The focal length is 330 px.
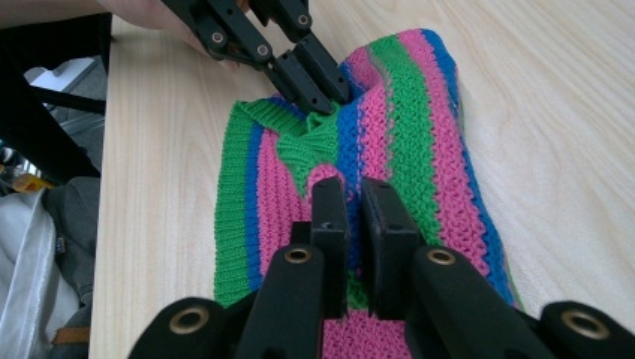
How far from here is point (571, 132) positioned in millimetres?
168

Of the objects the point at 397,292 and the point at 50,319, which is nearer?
the point at 397,292

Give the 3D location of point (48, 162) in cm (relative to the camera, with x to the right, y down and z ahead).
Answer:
(-36.4, -2.3, 43.8)

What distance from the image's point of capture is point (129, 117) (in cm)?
24.8

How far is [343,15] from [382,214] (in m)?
0.221

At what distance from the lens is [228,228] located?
0.582ft

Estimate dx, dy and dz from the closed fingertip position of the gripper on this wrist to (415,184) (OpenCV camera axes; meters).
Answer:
(0.030, -0.004, 0.017)

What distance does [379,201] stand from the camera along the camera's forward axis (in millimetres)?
88

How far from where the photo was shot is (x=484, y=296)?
5.7 cm

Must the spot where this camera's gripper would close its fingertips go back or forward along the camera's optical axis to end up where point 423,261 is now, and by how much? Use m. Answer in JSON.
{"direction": "back", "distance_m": 0.046}

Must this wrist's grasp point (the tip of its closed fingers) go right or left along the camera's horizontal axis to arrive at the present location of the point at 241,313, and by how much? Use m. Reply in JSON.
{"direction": "left", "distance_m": 0.023}

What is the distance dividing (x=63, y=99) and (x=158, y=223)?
1.237 metres

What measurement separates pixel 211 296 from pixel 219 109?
0.128 meters

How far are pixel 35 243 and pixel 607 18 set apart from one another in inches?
17.89

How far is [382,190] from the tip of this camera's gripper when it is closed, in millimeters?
20

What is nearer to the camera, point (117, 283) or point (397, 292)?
point (397, 292)

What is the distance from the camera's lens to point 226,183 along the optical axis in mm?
192

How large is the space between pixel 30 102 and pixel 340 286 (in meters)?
0.480

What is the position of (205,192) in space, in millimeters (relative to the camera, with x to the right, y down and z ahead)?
(-68, 8, 199)

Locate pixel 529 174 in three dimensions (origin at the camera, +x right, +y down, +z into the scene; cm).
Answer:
(10.7, -0.3, 16.2)

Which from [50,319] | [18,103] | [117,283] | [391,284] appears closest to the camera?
[391,284]

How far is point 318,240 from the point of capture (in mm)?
75

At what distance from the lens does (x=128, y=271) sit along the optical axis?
0.600 feet

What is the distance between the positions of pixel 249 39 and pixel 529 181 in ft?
0.517

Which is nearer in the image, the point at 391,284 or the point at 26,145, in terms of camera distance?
the point at 391,284

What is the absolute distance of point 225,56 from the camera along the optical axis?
170 millimetres

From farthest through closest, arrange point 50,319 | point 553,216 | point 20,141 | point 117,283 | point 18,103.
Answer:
point 20,141 > point 18,103 > point 50,319 > point 117,283 > point 553,216
